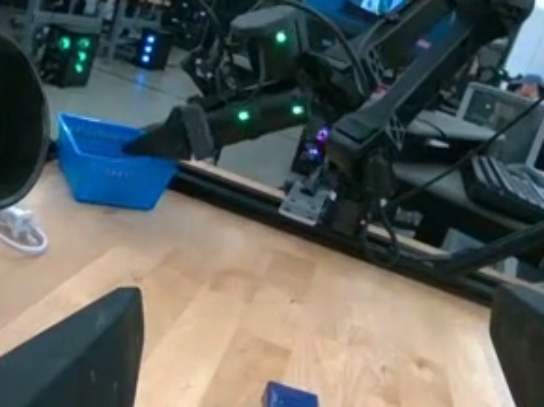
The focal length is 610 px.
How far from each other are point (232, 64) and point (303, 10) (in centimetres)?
9.5

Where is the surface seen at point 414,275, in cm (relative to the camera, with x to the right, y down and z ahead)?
(17.5, 8.9, 75.3)

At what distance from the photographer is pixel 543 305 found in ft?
0.305

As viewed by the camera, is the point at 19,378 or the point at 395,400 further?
the point at 395,400

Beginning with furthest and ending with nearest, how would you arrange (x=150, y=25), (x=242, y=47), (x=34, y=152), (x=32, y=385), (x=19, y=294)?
(x=150, y=25), (x=242, y=47), (x=19, y=294), (x=34, y=152), (x=32, y=385)

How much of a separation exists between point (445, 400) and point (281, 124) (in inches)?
12.56

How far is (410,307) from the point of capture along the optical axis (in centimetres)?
66.1

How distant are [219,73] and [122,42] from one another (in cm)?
436.2

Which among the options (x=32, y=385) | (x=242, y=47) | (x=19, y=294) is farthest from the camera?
(x=242, y=47)

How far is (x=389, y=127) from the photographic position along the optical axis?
72.5cm

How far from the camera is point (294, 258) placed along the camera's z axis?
68.4cm

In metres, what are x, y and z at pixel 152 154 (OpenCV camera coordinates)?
(-0.129, -0.053, 0.651)

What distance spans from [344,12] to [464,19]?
559mm

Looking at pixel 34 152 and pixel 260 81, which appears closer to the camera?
pixel 34 152

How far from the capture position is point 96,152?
75.4cm

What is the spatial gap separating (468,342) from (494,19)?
0.375 meters

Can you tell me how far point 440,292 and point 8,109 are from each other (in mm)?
534

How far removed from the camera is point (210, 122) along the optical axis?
23.82 inches

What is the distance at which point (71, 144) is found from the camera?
0.638 metres

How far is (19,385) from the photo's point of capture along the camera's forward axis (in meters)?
0.069

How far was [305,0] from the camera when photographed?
1.145m

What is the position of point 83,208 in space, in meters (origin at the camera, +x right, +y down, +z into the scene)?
(-0.197, 0.005, 0.626)
